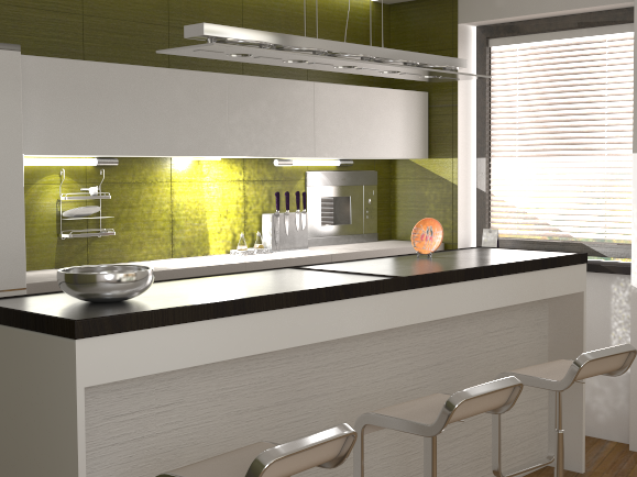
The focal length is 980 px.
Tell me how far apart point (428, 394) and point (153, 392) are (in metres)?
1.50

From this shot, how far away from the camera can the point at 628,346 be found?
3.85 m

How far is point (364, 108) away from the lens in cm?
586

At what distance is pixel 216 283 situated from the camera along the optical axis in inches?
147

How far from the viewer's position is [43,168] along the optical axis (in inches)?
186

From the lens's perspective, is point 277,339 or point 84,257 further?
point 84,257

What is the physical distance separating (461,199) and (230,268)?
1896mm

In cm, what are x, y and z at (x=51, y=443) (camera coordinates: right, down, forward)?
(-79, 60, 292)

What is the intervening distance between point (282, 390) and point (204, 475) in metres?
1.06

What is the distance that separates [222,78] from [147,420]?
2311 mm

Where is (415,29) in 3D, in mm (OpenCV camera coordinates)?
(636, -1375, 6365)

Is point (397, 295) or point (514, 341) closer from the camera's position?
point (397, 295)

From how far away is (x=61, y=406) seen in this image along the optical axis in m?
2.87

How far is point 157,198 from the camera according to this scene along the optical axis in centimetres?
521

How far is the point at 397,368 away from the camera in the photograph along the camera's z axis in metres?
4.17

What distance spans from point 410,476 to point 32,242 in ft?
6.84

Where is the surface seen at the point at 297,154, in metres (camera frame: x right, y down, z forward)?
(-0.12, -0.47, 5.47)

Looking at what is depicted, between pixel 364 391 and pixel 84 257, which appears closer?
pixel 364 391

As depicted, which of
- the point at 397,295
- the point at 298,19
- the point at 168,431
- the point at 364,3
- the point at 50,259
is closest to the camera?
the point at 168,431

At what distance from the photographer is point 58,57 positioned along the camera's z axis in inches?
187

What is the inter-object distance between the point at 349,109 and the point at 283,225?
2.62ft

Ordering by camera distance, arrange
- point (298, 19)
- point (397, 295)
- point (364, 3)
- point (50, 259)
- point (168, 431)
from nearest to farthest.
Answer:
1. point (168, 431)
2. point (397, 295)
3. point (50, 259)
4. point (298, 19)
5. point (364, 3)

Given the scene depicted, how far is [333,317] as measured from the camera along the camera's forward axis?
3566 millimetres
